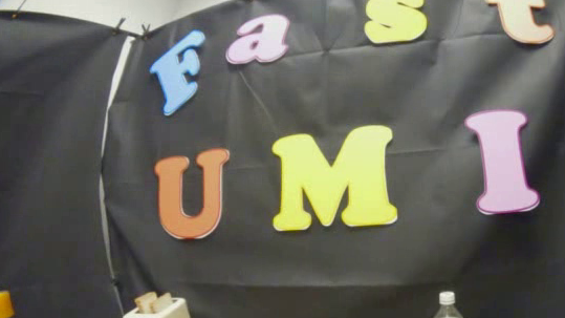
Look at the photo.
The distance between the lens and the spot at [337, 183] is 896mm.
Going straight from the spot at [311, 209] to the spot at [236, 25] covers 813mm.
The straight-line distance between the spot at [337, 183] and the spot at [505, 100] is 519mm.
